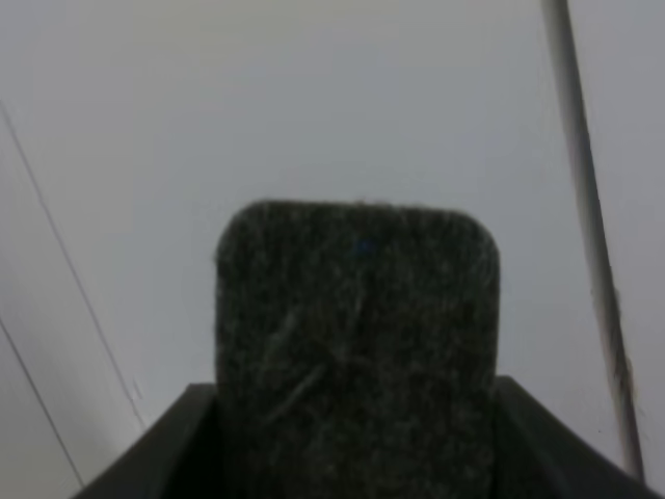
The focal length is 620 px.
**Question:** So how far away from us is the point at (520, 25) in this picture?
1: 122.6 cm 2: 26.8 cm 3: 57.3 cm 4: 262.2 cm
**Answer:** 2: 26.8 cm

**Question:** What's the 3D distance the point at (539, 287) to the point at (520, 25)?
1: 1.6 cm 2: 6.2 cm 3: 3.1 cm 4: 12.4 cm
**Answer:** 4: 12.4 cm

**Question:** Please determine how far apart the point at (475, 26) and the point at (223, 74) are.
1: 9.3 cm 2: 13.8 cm
**Answer:** 2: 13.8 cm

